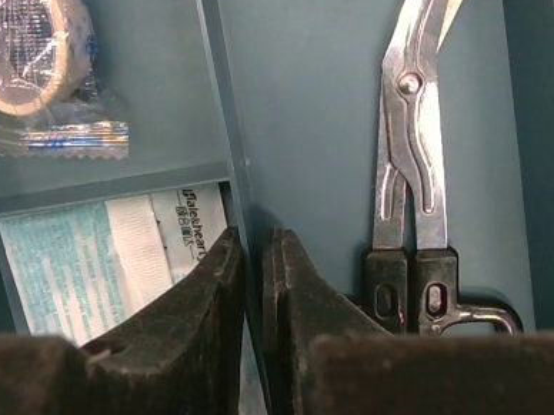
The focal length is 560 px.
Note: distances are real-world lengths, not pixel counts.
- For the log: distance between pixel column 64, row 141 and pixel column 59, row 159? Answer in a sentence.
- As the crow flies, pixel column 64, row 141 to pixel column 59, row 159 is 1 centimetre.
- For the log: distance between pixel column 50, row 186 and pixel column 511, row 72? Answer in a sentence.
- As the crow flies, pixel column 50, row 186 to pixel column 511, row 72 is 13 centimetres.
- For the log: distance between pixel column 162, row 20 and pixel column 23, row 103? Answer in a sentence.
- As the crow flies, pixel column 162, row 20 to pixel column 23, row 103 is 4 centimetres.
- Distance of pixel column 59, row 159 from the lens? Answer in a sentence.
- The range from the camera to pixel column 59, row 159 is 15 centimetres.
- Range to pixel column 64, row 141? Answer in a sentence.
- The distance from the camera to pixel column 64, row 141 is 14 centimetres.
